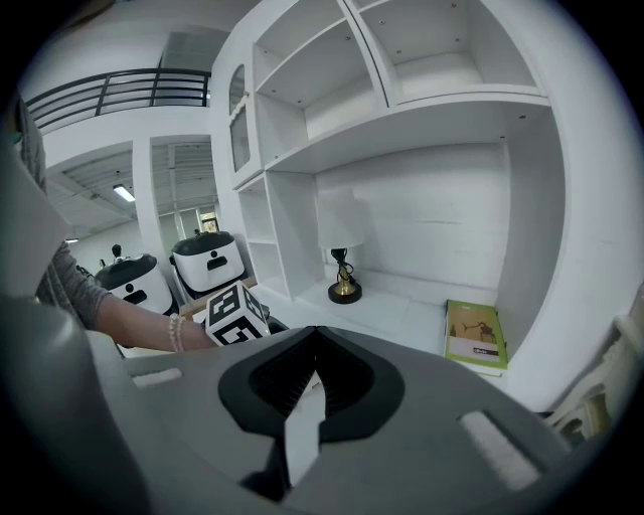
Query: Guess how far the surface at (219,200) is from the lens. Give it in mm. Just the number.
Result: 1603
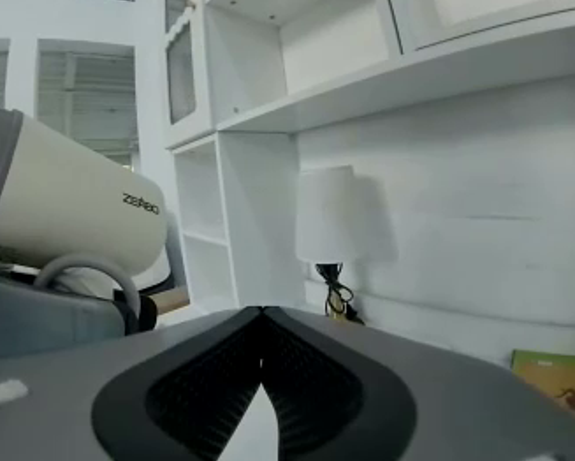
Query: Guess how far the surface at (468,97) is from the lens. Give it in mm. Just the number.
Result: 396
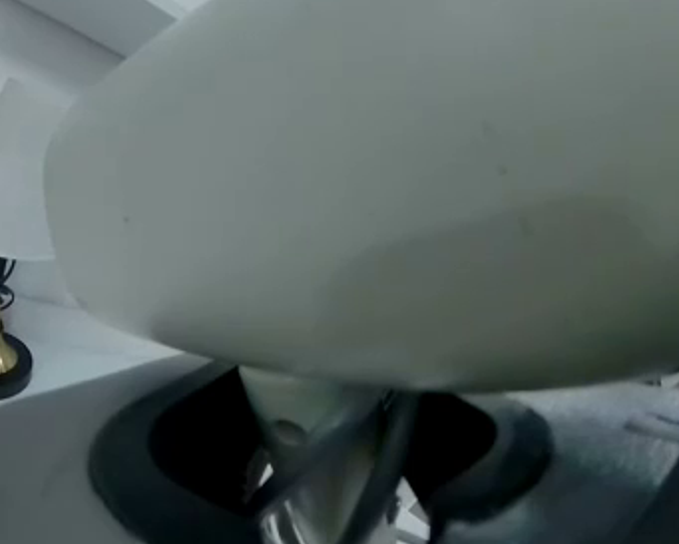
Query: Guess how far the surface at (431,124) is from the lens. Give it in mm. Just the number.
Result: 39
